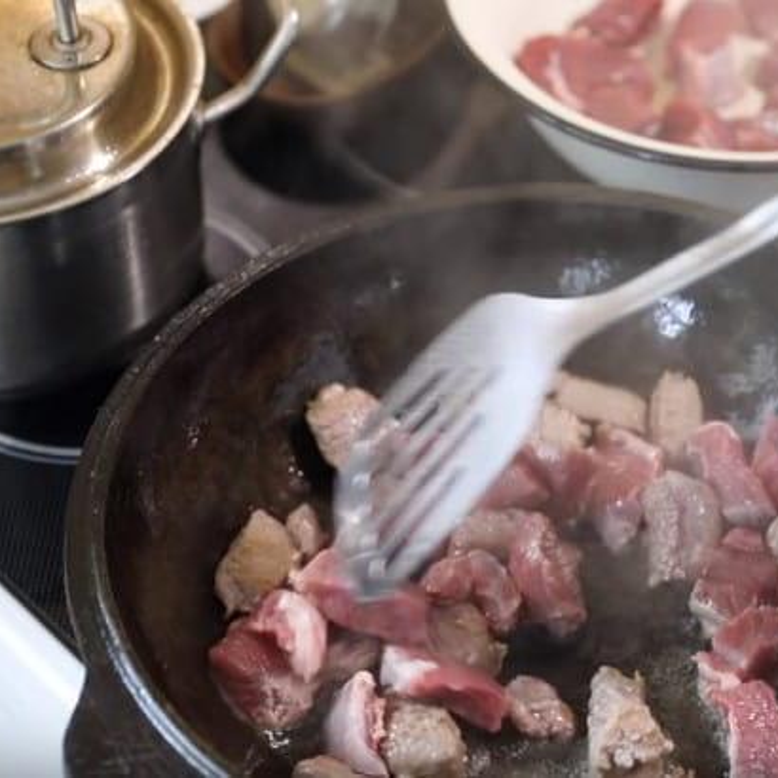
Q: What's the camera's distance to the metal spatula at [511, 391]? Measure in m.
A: Close to 0.796 m.
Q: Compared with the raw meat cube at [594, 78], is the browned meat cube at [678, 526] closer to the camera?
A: yes
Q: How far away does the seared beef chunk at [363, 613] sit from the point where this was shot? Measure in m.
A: 0.788 m or so.
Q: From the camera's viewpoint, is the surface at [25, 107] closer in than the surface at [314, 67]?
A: yes
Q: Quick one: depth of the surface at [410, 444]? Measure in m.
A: It's about 0.796 m away.
